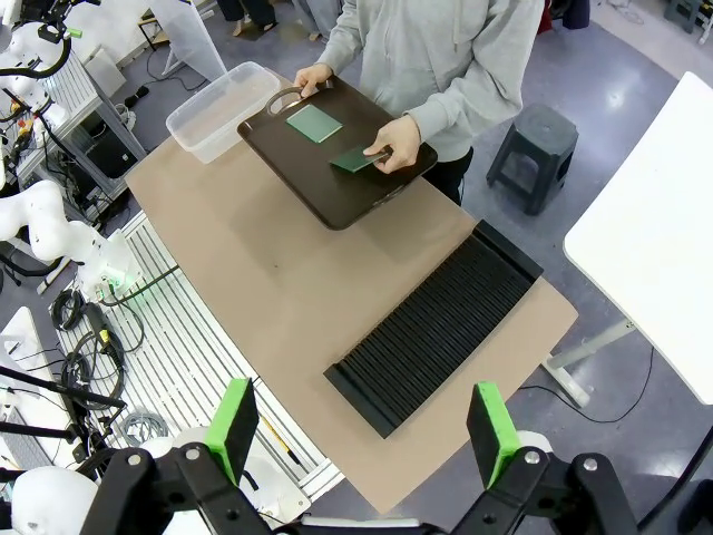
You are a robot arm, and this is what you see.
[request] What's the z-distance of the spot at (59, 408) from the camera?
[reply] About 0.952 meters
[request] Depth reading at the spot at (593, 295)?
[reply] About 1.681 meters
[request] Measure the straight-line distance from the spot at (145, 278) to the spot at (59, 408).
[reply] About 0.519 meters
